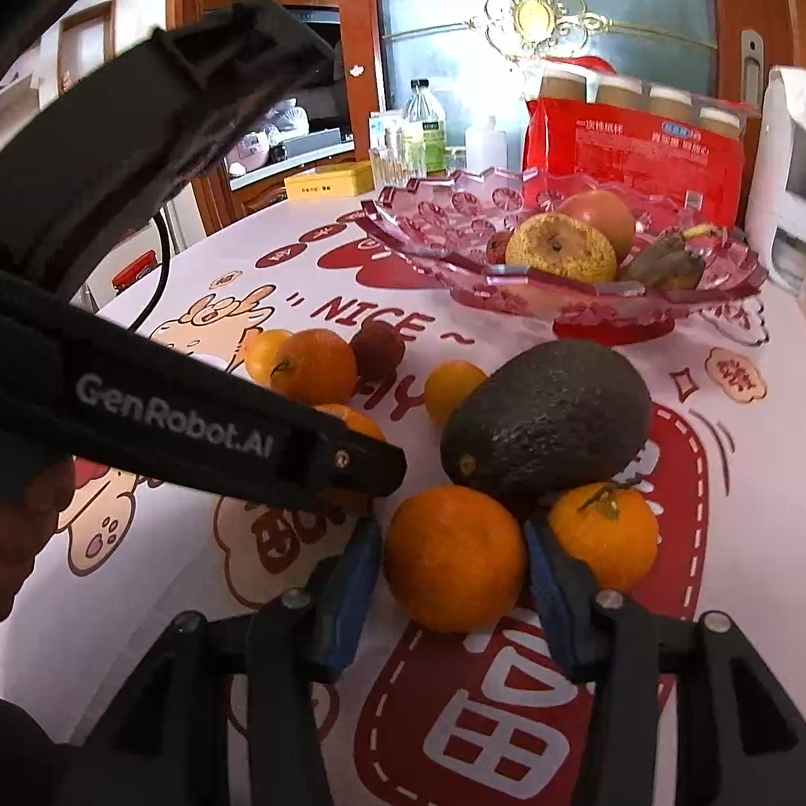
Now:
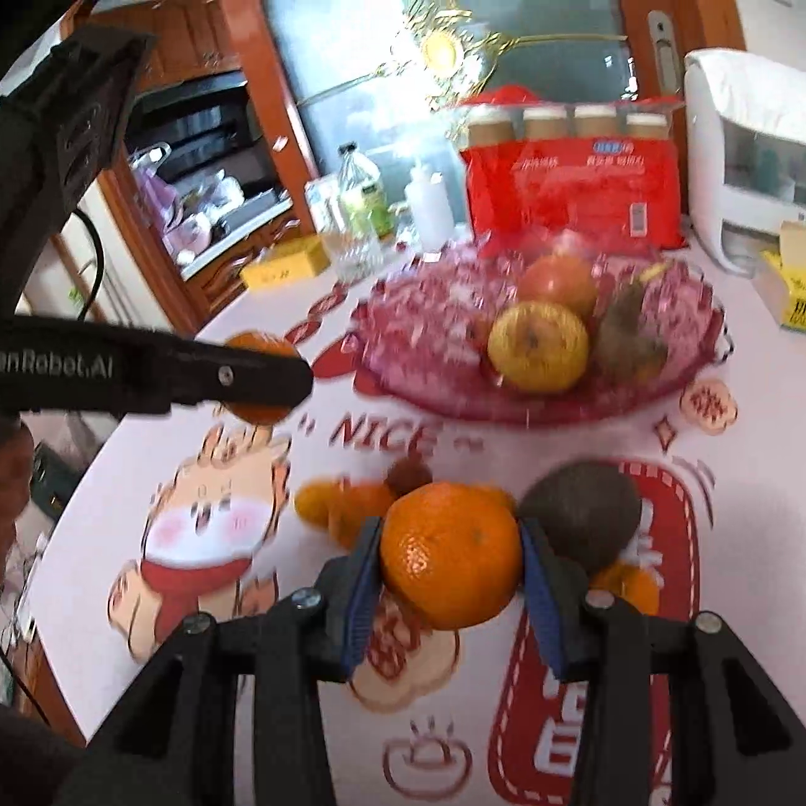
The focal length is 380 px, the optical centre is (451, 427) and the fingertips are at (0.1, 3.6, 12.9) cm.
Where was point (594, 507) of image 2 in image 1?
[591, 388]
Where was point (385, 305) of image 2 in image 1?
[410, 196]
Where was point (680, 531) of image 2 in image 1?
[689, 486]
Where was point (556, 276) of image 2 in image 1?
[594, 209]
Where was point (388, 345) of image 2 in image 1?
[401, 224]
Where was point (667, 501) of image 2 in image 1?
[678, 448]
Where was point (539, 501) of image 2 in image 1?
[522, 370]
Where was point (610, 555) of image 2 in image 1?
[604, 465]
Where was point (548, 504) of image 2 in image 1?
[532, 372]
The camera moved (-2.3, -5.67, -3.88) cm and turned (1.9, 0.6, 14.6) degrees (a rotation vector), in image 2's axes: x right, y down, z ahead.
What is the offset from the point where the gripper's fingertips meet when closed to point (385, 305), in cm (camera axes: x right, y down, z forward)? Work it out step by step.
Same point in image 1: (410, 196)
Lens distortion: too large to triangulate
Estimated depth ≈ 30.3 cm
Right of the camera ≈ -5.5 cm
Down from the camera ≈ -10.2 cm
Offset = (right, down, depth) - fingertips = (-5.5, -10.2, 30.3) - (0.1, 3.6, 12.9) = (-5.6, -13.8, 17.4) cm
Is that point where the fingertips would close? no
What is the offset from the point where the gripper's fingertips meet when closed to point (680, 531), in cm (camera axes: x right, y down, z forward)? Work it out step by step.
Same point in image 1: (689, 486)
Lens distortion: too large to triangulate
Estimated depth ≈ 18.6 cm
Right of the camera ≈ 13.4 cm
Down from the camera ≈ 6.1 cm
Offset = (right, down, depth) - fingertips = (13.4, 6.1, 18.6) - (0.1, 3.6, 12.9) = (13.3, 2.5, 5.7) cm
Is that point where the fingertips would close? no
